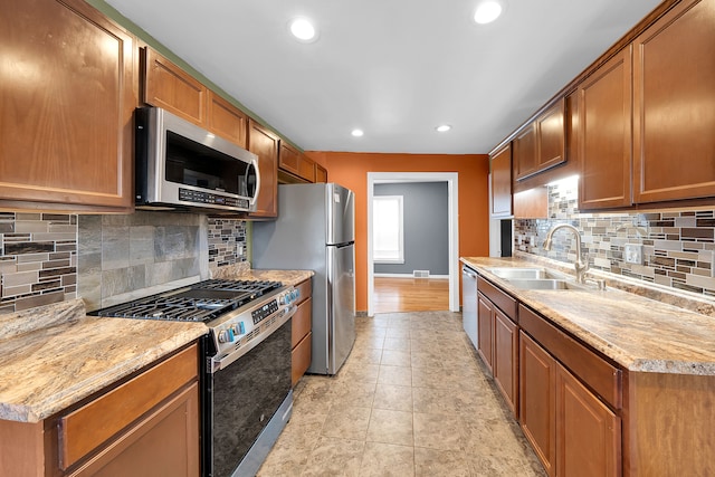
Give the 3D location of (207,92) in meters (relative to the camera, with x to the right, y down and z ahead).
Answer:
(-0.86, -0.83, 1.69)

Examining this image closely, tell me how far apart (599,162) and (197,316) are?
2166 millimetres

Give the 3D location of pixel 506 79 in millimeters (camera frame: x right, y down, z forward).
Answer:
(1067, -1135, 2125)

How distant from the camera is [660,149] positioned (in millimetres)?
1218

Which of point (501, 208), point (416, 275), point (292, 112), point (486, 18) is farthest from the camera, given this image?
point (416, 275)

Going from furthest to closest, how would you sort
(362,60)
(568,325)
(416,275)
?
(416,275)
(362,60)
(568,325)

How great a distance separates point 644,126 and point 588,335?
958 mm

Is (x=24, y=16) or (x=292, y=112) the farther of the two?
(x=292, y=112)

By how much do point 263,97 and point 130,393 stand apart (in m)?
2.27

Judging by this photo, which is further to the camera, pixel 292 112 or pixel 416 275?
pixel 416 275

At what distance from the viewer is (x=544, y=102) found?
8.21ft

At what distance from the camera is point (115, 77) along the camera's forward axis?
1.17 meters

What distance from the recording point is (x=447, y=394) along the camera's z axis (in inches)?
90.0

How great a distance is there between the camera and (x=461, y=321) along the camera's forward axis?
3973mm

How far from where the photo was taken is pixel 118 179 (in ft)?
3.88

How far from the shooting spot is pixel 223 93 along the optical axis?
2357mm

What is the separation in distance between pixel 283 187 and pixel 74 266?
60.8 inches

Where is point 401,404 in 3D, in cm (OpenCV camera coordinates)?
(32, 122, 217)

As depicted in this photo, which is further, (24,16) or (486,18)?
(486,18)

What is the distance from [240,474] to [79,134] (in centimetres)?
157

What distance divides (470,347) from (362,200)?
2285mm

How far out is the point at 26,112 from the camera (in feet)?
2.95

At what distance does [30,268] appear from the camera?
117 centimetres
